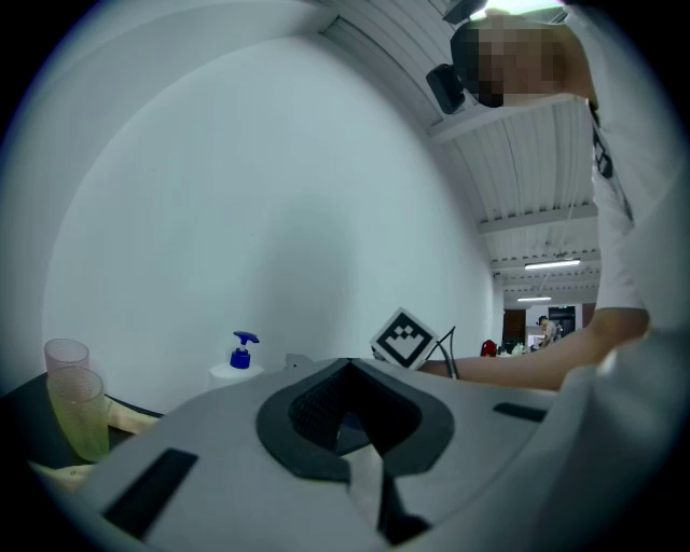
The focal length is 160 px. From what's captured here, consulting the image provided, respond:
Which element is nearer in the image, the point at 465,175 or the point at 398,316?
the point at 398,316

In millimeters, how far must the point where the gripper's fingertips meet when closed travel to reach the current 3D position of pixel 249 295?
265

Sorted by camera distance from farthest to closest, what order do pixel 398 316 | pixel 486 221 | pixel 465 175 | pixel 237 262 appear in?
pixel 486 221 → pixel 465 175 → pixel 237 262 → pixel 398 316

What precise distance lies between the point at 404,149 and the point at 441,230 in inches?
20.93

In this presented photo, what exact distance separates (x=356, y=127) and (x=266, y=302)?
71.1 cm

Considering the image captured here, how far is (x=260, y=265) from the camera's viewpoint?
0.993ft

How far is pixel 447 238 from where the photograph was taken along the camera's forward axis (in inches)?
38.72

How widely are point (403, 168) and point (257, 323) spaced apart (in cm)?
88.3

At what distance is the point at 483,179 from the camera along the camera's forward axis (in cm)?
146.3

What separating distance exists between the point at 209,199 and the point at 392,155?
762 mm

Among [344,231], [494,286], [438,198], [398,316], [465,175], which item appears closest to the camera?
[398,316]

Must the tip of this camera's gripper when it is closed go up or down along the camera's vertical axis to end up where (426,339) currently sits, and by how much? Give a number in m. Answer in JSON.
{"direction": "down", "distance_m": 0.024}

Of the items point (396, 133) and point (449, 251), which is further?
point (449, 251)

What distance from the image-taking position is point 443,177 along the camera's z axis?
1142 millimetres

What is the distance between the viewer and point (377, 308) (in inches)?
19.66

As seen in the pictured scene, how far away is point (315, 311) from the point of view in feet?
1.221

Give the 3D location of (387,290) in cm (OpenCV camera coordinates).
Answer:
(13.7, 4.7, 53.6)

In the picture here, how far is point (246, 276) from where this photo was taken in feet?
0.936

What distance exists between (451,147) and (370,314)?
2.004 metres

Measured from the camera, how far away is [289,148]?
34.6 cm

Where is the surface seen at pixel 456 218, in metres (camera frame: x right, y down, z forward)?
(0.958, -0.513, 1.216)

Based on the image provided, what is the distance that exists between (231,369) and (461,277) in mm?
1459

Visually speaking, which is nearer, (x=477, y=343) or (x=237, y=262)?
(x=237, y=262)

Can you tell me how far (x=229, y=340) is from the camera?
0.255m

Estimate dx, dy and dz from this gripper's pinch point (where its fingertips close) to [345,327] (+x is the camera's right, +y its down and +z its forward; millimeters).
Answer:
(-12, 81, 310)

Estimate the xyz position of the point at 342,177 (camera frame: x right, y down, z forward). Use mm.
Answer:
(-14, -304, 448)

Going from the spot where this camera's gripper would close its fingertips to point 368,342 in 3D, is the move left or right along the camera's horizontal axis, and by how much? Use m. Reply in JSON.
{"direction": "right", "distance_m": 0.056}
